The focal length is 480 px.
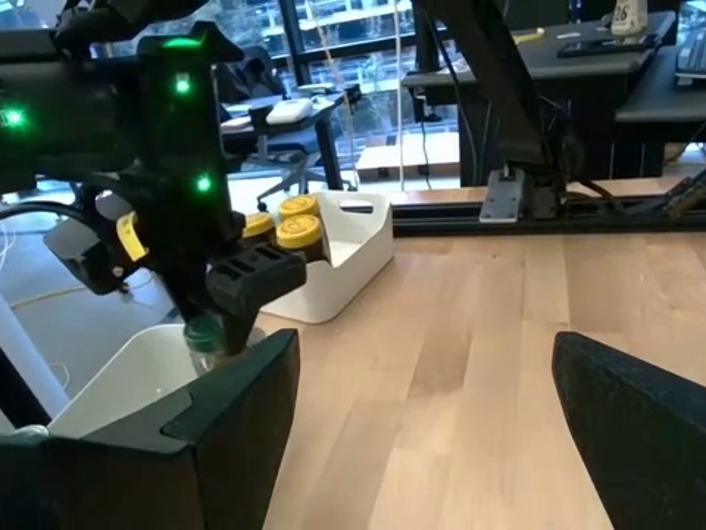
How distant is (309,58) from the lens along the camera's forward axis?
3446mm

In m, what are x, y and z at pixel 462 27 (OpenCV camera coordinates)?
(0.103, -0.223, 0.443)

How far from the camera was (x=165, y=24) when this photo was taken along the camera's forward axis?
284mm

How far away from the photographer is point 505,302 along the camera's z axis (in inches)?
20.00

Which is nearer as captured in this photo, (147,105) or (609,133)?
(147,105)

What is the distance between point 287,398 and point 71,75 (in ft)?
0.770

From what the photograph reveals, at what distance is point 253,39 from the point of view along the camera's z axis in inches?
134.93

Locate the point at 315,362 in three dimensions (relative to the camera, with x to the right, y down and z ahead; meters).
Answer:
(-0.038, 0.099, 0.484)

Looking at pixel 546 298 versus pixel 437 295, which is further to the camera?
pixel 437 295

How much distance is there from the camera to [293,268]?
29.6cm

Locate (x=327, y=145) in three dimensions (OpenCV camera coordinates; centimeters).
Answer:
(-12.2, -58.0, 232.3)

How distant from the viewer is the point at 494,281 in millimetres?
544

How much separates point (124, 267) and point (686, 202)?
0.592 meters

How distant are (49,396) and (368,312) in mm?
1464

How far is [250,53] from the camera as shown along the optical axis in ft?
10.125

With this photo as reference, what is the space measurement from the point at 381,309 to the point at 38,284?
306.9cm

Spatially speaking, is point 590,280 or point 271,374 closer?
point 271,374

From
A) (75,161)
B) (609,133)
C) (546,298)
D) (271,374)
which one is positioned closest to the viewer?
(271,374)

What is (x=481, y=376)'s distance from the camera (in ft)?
1.387

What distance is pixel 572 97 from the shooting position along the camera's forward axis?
839 millimetres

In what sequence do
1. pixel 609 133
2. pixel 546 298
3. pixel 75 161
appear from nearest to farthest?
pixel 75 161
pixel 546 298
pixel 609 133

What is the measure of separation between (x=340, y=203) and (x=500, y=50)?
0.957 feet
